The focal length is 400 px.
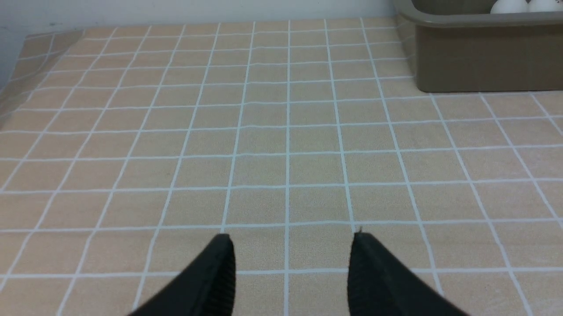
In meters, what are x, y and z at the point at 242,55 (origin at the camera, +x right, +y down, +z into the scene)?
(-0.049, -0.131, 0.482)

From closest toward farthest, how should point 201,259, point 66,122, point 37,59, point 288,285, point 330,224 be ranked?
point 201,259 → point 288,285 → point 330,224 → point 66,122 → point 37,59

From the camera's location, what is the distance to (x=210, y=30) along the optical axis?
21.08 inches

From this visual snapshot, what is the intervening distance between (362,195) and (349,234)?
0.040 meters

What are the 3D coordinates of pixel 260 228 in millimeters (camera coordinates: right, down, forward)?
(-17, 48, 290)

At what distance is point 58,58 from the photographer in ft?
1.623

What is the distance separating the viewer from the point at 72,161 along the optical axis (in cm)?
35.3

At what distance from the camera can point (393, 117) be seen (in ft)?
1.246

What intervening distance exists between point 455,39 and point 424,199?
148 millimetres

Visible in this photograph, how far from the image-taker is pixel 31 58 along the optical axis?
0.501 metres

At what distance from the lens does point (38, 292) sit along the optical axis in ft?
0.851

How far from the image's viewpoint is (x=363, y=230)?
0.936ft

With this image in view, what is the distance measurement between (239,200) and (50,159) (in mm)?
182

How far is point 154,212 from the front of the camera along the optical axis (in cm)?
30.6

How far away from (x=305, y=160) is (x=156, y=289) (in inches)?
6.13

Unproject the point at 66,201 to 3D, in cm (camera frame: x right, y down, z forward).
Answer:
(-17.2, 3.1, 31.7)

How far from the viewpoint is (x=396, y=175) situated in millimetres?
324

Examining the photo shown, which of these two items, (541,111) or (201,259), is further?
(541,111)

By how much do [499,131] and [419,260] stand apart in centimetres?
16.7

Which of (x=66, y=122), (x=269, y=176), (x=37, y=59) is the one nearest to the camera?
(x=269, y=176)

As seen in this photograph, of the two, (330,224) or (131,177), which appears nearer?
(330,224)

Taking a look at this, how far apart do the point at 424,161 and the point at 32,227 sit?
31.3cm

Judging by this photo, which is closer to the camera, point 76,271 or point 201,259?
point 201,259
